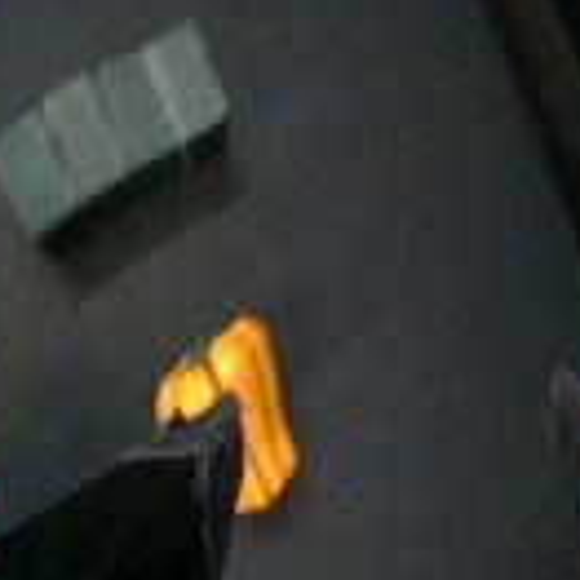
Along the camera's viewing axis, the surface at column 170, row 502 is 10.6 cm out.
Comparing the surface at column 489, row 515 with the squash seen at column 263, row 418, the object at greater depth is the surface at column 489, row 515.
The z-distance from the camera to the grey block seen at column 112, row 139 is 29.2 cm.
